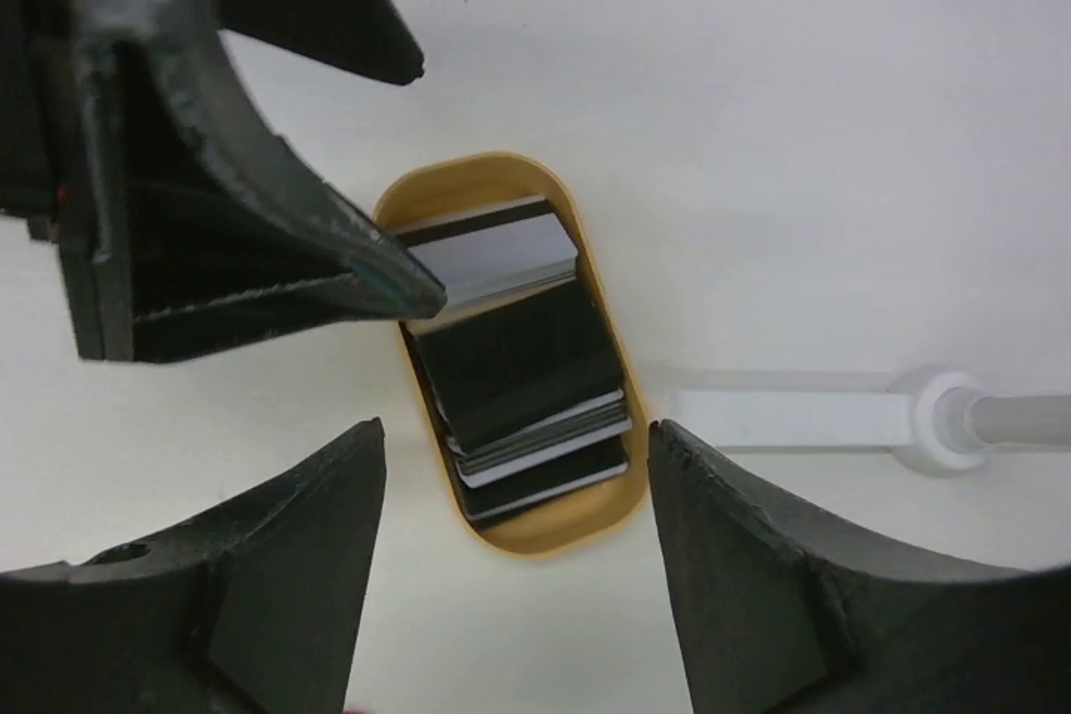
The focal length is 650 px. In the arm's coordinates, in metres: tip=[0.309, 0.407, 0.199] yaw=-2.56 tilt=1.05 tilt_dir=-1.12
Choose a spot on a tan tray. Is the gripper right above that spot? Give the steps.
Tan tray: pixel (461, 185)
Going straight down, the gripper lands at: (444, 442)
Offset right in the image ≈ 0.006 m
Offset up in the image ≈ 0.128 m
Image right, in the arm's axes = (cos(yaw), sin(yaw)) = (cos(-2.56), sin(-2.56)) = (-0.836, -0.549)
Image up, in the arm's axes = (-sin(yaw), cos(yaw)) = (0.549, -0.836)
Move = offset right × image right + offset up × image up = 0.006 × (-0.836, -0.549) + 0.128 × (0.549, -0.836) = (0.065, -0.110) m
Target = tip + move = (0.309, 0.407) + (0.065, -0.110) = (0.374, 0.297) m
Length of the move = √(0.065² + (-0.110)²) = 0.128 m
Lined up (within 0.02 m)? 0.128 ≥ 0.02, so no
